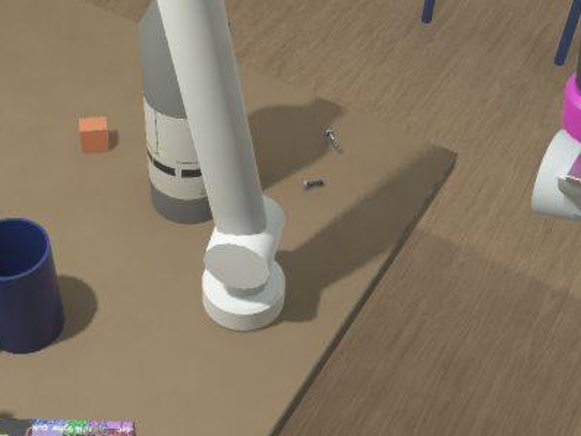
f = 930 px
Estimate depth: the mug at (16, 300). I need it in feet.
Answer:
2.8 ft
Okay, the block at (94, 135) versus the point at (303, 47): which one's closer to the camera?
Answer:
the block at (94, 135)
Is the point at (510, 129) nearer the camera than the point at (218, 101), or is it the reverse?
Answer:
the point at (218, 101)
